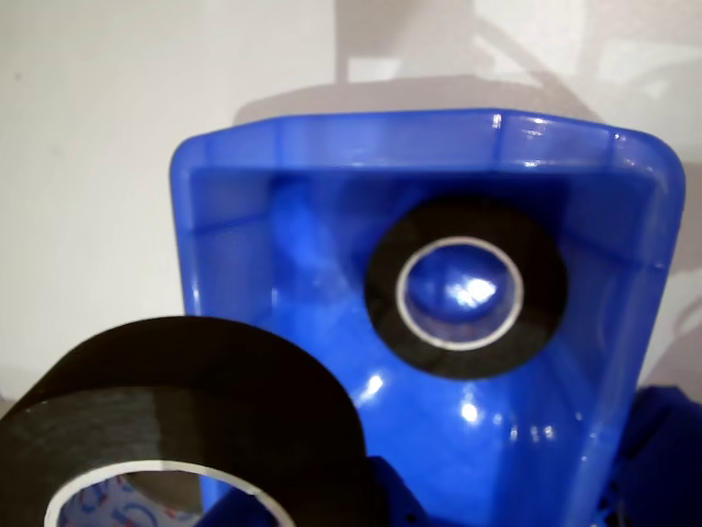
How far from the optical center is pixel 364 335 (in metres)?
0.188

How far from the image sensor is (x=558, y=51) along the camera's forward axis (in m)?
0.122

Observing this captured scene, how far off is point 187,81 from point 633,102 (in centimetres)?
24.7

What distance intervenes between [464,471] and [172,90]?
0.339 meters

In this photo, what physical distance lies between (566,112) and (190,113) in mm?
222

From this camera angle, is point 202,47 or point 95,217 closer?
point 202,47

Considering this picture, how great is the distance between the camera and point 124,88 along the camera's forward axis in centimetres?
19.3

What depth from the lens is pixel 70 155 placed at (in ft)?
0.754

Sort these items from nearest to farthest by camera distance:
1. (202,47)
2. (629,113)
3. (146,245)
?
(629,113) < (202,47) < (146,245)

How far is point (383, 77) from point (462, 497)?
0.946 feet

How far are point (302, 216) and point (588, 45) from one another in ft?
0.533

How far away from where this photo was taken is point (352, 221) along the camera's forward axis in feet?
0.544

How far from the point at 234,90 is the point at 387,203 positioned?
0.400ft

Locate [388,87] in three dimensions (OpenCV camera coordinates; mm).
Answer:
(25, -95, 146)

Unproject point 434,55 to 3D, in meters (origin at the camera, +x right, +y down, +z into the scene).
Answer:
(0.046, -0.105, 0.136)

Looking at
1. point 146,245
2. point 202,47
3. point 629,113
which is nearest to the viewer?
point 629,113

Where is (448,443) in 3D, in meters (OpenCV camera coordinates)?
(0.076, 0.129, 0.195)

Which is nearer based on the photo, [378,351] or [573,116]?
[573,116]

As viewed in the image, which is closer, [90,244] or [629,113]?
[629,113]

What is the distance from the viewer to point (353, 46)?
0.474 feet

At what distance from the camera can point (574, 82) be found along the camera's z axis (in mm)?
124

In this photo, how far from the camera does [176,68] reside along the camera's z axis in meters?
0.177

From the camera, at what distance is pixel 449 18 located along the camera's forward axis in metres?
0.129
